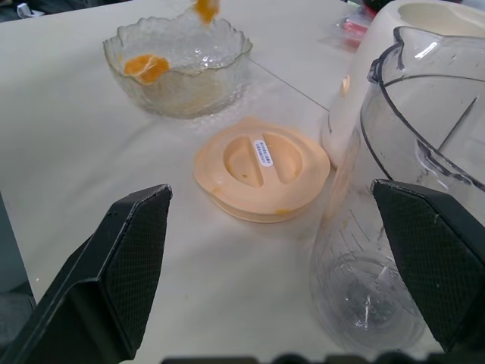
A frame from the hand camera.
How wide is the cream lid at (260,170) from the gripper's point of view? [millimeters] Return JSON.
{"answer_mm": 127}
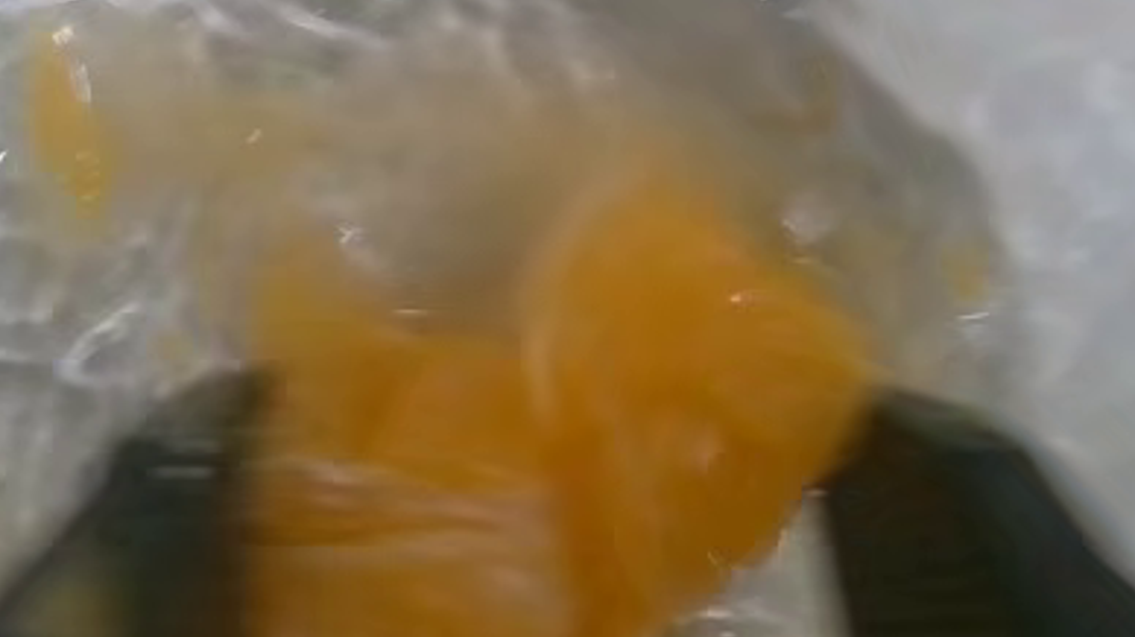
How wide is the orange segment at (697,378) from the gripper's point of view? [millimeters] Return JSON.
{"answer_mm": 28}
